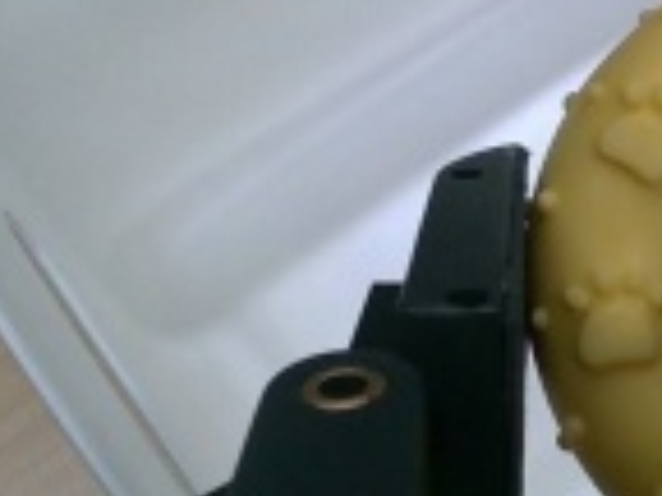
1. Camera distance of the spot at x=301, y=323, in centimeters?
30.9 cm
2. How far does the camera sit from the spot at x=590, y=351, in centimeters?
7.8 cm
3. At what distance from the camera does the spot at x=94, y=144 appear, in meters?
0.277 m
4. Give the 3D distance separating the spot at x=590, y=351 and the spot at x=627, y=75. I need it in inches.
0.9 in
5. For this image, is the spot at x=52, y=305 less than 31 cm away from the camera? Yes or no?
Yes
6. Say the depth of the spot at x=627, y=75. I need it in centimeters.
7.9 cm
